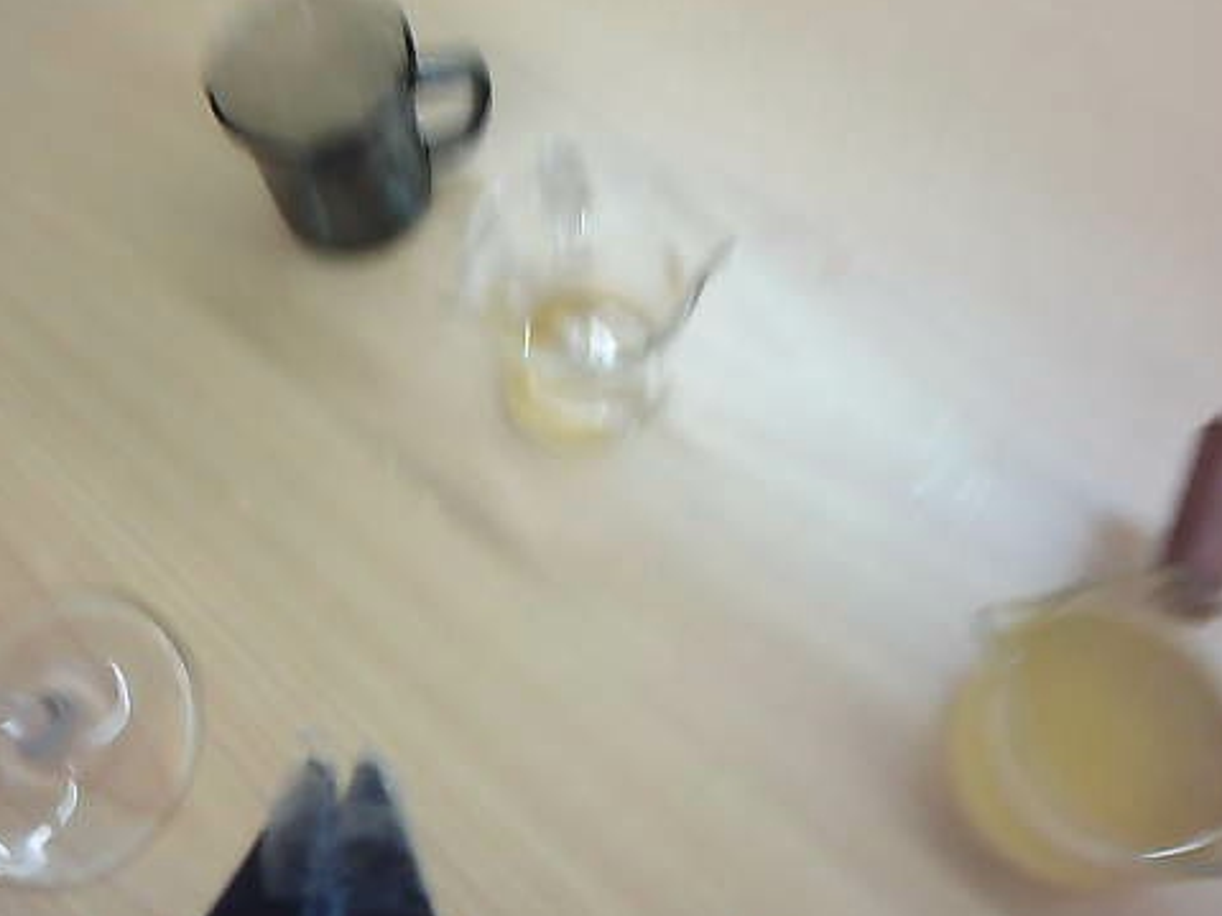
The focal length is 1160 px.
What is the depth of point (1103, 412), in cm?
31.9
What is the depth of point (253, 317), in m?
0.365
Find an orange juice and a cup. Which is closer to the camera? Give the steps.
Orange juice: pixel (1093, 738), depth ≈ 26.1 cm
Cup: pixel (317, 75), depth ≈ 35.1 cm
Comparison: 26.1 < 35.1
Answer: orange juice
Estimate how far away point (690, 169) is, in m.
0.368
